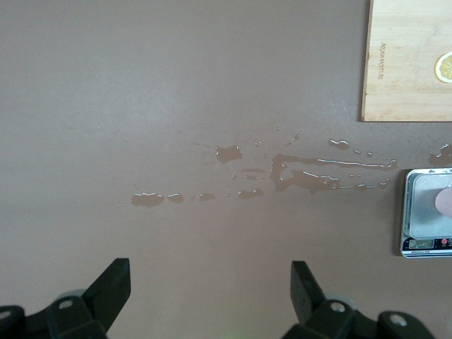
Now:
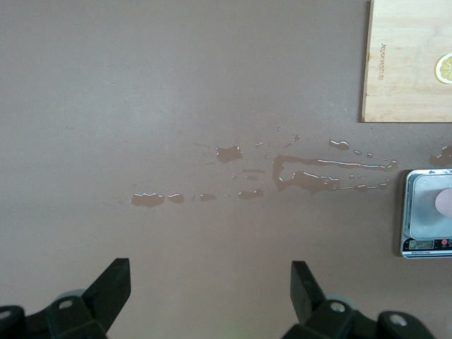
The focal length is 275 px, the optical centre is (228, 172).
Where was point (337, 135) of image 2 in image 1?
[337, 134]
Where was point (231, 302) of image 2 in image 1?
[231, 302]
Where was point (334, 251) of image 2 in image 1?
[334, 250]
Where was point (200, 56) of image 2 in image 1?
[199, 56]
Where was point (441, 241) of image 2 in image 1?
[440, 240]
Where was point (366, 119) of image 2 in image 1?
[365, 118]
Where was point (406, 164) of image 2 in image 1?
[406, 163]
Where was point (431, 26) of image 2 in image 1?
[431, 25]
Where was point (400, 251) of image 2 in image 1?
[400, 251]
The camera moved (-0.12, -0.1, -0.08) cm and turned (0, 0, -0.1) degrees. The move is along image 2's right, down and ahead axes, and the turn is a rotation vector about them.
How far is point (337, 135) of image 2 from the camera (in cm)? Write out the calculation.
Same point in image 1: (337, 134)
Lens distortion: small
With the camera's turn undone = (337, 134) rotated by (0, 0, 0.1) degrees = (337, 134)
Disparity in y = 134 - 135 = -1 px, too small to triangulate
Estimated depth: about 58.7 cm
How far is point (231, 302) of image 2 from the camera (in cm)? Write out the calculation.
Same point in image 1: (231, 302)
Lens distortion: small
With the camera's turn undone = (231, 302) rotated by (0, 0, 0.1) degrees = (231, 302)
Disparity in x = 231 - 231 = 0 px, too small to triangulate
Estimated depth: about 65.6 cm
